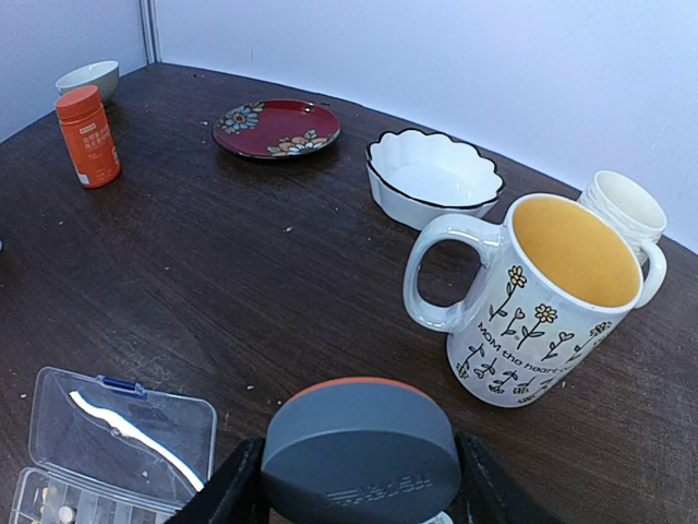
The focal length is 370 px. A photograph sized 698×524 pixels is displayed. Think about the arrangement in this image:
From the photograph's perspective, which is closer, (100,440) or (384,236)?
(100,440)

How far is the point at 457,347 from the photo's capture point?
23.0 cm

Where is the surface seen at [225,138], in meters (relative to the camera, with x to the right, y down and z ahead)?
(-0.154, -0.143, 0.407)

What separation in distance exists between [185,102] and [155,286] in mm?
376

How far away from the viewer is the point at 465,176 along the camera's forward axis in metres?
0.39

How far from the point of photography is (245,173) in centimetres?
38.4

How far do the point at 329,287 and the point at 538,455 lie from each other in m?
0.20

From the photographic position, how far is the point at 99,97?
0.30 meters

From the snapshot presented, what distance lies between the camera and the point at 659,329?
287mm

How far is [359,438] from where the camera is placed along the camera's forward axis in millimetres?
71

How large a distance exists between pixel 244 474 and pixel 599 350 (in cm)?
30.8

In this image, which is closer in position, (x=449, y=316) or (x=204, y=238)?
(x=449, y=316)

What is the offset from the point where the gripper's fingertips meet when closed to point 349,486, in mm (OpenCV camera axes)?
(-3, -1, -16)

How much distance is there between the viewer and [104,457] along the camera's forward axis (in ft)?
0.56

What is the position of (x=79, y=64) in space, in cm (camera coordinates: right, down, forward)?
(-56.3, -39.6, 53.7)

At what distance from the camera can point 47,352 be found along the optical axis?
0.692 ft

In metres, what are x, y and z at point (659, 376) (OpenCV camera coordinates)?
(0.281, 0.108, 0.249)

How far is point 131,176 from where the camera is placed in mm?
365

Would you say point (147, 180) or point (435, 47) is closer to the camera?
point (147, 180)

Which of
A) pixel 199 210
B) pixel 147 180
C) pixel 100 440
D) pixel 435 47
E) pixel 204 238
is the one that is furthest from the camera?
pixel 435 47

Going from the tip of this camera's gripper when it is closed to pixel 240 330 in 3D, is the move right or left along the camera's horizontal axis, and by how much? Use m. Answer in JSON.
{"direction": "left", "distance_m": 0.083}

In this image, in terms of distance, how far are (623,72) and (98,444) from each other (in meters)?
0.64

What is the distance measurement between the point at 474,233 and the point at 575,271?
0.09m

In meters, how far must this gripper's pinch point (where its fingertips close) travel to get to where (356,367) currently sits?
0.15

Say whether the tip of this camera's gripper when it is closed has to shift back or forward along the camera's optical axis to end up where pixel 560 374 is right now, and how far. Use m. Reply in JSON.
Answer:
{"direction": "forward", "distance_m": 0.097}

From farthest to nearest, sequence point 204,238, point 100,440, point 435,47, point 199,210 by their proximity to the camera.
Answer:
point 435,47 → point 199,210 → point 204,238 → point 100,440

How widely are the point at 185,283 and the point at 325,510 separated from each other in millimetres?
238
